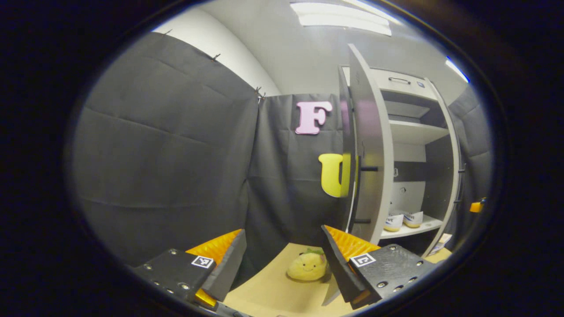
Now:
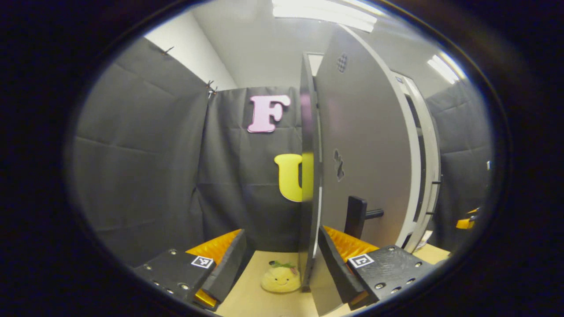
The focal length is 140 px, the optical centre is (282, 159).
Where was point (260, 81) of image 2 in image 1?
[303, 88]
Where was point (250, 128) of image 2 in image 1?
[297, 130]
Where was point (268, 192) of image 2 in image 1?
[311, 187]
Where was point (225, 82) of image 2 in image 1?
[271, 89]
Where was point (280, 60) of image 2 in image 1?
[319, 68]
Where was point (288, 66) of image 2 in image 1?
[327, 73]
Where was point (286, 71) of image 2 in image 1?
[326, 77]
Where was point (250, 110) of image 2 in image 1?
[297, 114]
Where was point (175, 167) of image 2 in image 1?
[229, 159]
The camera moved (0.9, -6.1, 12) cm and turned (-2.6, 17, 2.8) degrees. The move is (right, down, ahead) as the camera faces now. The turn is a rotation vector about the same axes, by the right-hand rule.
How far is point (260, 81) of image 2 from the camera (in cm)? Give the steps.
Match in image 1: (303, 88)
Lens distortion: too large to triangulate
Depth by eye ≈ 225.8 cm
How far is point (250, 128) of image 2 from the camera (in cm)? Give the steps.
Match in image 1: (297, 130)
Lens distortion: small
Without the rotation = (297, 130) rotated by (2.6, -17, -2.8) degrees = (253, 123)
Shift in y = 123 - 128 = -5 px, too small to triangulate
Depth by eye ≈ 89.6 cm
